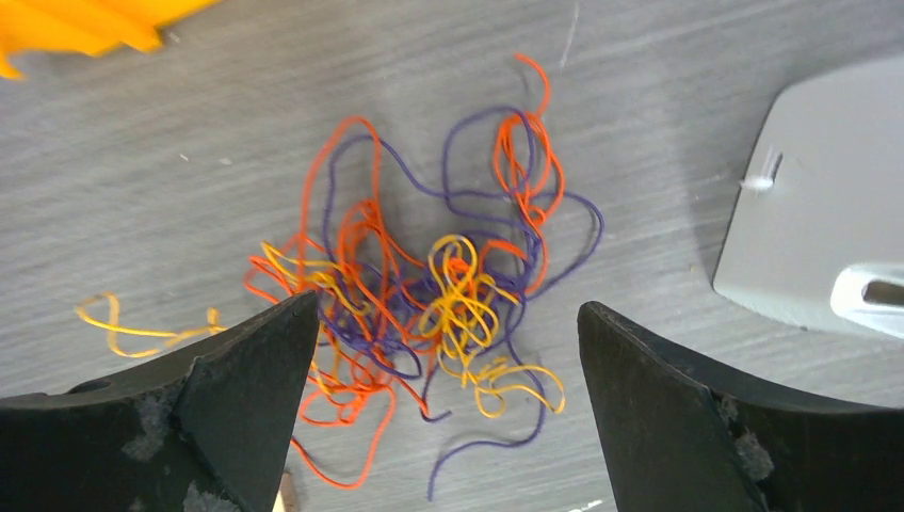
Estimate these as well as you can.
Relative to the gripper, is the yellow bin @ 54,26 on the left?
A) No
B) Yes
B) Yes
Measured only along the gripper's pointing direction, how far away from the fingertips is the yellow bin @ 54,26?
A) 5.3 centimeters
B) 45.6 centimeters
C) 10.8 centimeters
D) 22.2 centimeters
C) 10.8 centimeters
